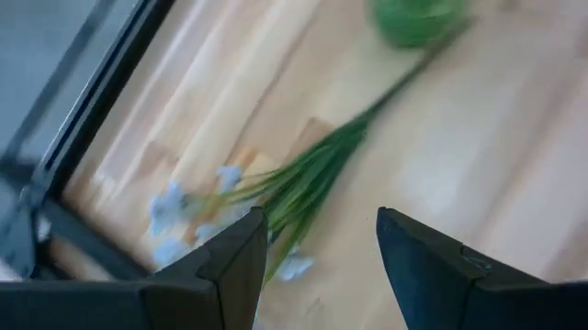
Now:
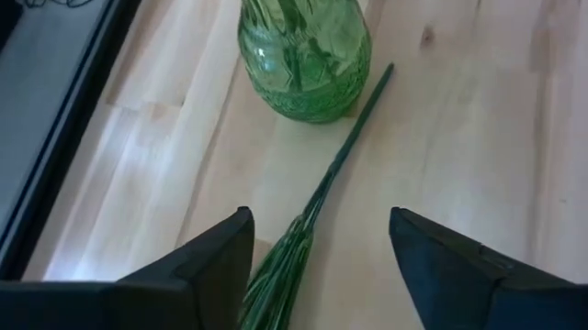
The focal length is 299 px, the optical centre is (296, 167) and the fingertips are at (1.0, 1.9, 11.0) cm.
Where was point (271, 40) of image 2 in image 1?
out of view
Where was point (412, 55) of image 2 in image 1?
[495, 14]
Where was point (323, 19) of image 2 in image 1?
out of view
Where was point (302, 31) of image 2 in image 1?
out of view
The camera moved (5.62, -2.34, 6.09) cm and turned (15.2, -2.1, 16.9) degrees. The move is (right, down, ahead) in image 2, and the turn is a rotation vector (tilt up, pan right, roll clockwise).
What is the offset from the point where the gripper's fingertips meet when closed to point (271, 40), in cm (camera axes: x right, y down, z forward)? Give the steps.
Match in image 1: out of view, so can't triangulate
Estimated depth ≈ 13.7 cm
Right of the camera = (x - centre x) · depth / focal length = (271 - 296) · 13.7 / 299 = -1.1 cm
Down from the camera = (y - centre y) · depth / focal length = (40 - 167) · 13.7 / 299 = -5.8 cm
Offset = (right, down, depth) - fingertips = (-1.1, -5.8, 13.7) - (1.0, 1.9, 11.0) = (-2.1, -7.7, 2.7) cm
Between the fingers? no
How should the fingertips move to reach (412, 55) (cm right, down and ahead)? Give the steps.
Match in image 1: (495, 14)
Lens distortion: small
Without the rotation = (495, 14) rotated by (-15.2, 2.1, -16.9) degrees = (450, 55)
Disparity in x = 450 - 412 = 38 px
Pixels from centre = 450 - 296 = 154 px
Depth = (focal length · move right - pixels from centre · move ahead) / disparity = (299 · 5.62 - 154 · 6.09) / 38 = (1680.38 - 937.86) / 38 = 742.52 / 38 = 19.5 cm
Right of the camera ≈ 7.7 cm
Down from the camera ≈ -7.4 cm
Offset = (right, down, depth) - fingertips = (7.7, -7.4, 19.5) - (1.0, 1.9, 11.0) = (6.7, -9.3, 8.5) cm
Between the fingers? no
